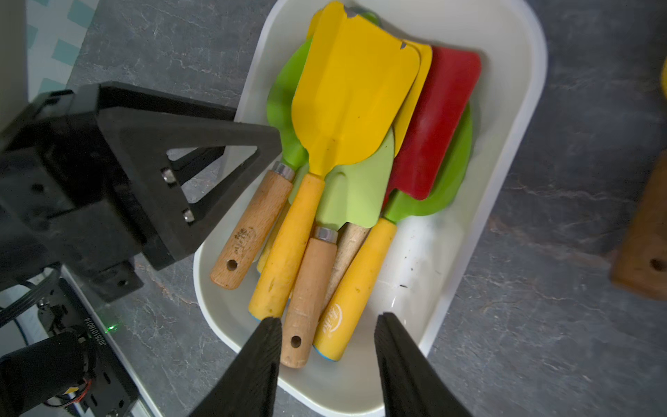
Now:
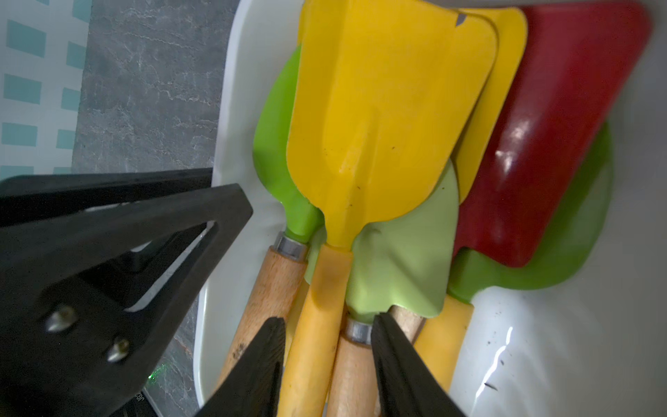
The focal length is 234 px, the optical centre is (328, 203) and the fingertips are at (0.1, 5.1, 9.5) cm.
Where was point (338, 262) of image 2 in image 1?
[315, 184]
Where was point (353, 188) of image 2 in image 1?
[330, 139]
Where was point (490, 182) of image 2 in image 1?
[411, 146]
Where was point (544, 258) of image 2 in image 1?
[434, 194]
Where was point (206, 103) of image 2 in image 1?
[217, 76]
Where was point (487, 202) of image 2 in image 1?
[409, 158]
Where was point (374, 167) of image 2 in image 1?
[345, 128]
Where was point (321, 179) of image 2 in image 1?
[311, 130]
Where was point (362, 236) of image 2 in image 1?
[332, 174]
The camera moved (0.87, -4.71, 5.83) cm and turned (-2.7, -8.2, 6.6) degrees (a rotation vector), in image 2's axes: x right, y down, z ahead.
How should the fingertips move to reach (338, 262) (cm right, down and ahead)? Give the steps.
In image 1: (315, 184)
Lens distortion: small
Without the rotation = (315, 184) rotated by (2.7, 8.2, -6.6) degrees = (346, 173)
Shift in y = 173 - 262 = -89 px
Pixels from centre = 173 - 203 = -30 px
Depth = (focal length · move down - pixels from centre · move ahead) / shift = (234 · (-4.71) - (-30) · 5.83) / (-89) = (-1102.14 - (-174.9)) / (-89) = -927.24 / (-89) = 10.4 cm
Right of the camera ≈ 0.4 cm
Down from the camera ≈ 2.4 cm
Offset = (right, down, depth) - fingertips = (0.4, 2.4, 10.4) - (0.1, 5.1, 9.5) = (0.3, -2.7, 0.9) cm
Would the fingertips close on that exact spot? no
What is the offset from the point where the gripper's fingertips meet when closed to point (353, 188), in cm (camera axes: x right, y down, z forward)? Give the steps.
In image 1: (330, 139)
Lens distortion: small, but non-square pixels can throw off triangulation
Depth ≈ 10.9 cm
Right of the camera = (x - centre x) · depth / focal length = (353 - 328) · 10.9 / 234 = 1.2 cm
Down from the camera = (y - centre y) · depth / focal length = (188 - 203) · 10.9 / 234 = -0.7 cm
Offset = (right, down, depth) - fingertips = (1.2, -0.7, 10.9) - (0.1, 5.1, 9.5) = (1.1, -5.8, 1.4) cm
Would the fingertips close on that exact spot? no
